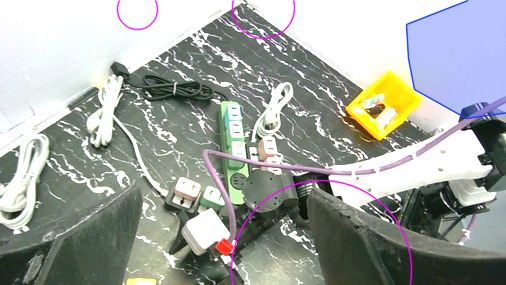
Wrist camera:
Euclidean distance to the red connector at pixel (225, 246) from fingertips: 0.201m.
